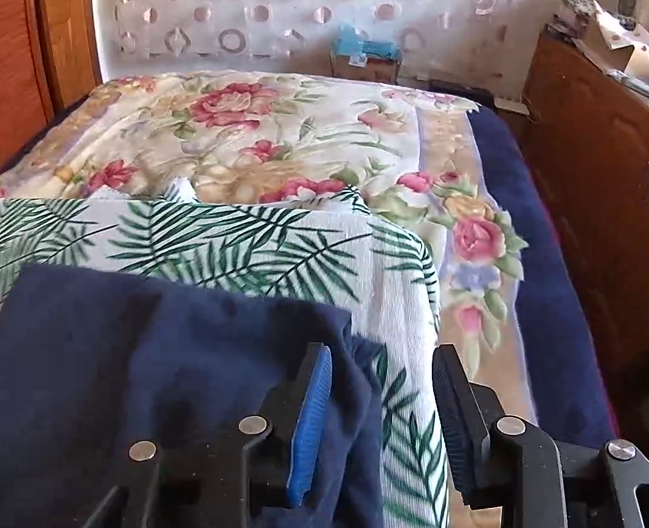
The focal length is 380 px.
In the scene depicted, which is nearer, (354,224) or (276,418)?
(276,418)

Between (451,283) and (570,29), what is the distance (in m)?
1.484

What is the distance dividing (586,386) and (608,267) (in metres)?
0.816

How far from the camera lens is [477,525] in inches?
11.72

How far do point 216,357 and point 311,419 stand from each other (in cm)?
8.3

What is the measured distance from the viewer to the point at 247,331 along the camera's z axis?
0.555ft

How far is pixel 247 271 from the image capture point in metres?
0.231

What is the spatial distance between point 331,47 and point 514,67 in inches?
36.12

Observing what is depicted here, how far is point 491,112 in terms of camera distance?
108.6 cm

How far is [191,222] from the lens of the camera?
26.1cm

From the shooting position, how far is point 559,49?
122.9 cm

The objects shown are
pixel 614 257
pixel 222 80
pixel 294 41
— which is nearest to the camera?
pixel 614 257

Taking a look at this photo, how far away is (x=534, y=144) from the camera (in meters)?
1.517

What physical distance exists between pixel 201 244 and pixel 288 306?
0.324 feet

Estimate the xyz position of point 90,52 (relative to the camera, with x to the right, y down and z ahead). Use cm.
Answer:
(-137.9, -115.6, 158.8)

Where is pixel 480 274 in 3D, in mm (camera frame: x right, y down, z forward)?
(252, 17, 579)

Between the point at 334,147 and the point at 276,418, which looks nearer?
the point at 276,418

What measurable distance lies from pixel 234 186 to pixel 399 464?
2.172 feet

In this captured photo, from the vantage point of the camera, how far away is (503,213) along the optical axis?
0.702 meters

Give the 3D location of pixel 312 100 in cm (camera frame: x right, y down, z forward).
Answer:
(-4.6, -46.9, 102.7)

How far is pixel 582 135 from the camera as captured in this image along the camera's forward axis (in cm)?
113.4

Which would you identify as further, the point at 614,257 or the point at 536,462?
the point at 614,257

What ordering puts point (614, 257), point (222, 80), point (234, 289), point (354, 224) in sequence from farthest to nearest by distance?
point (222, 80) → point (614, 257) → point (354, 224) → point (234, 289)
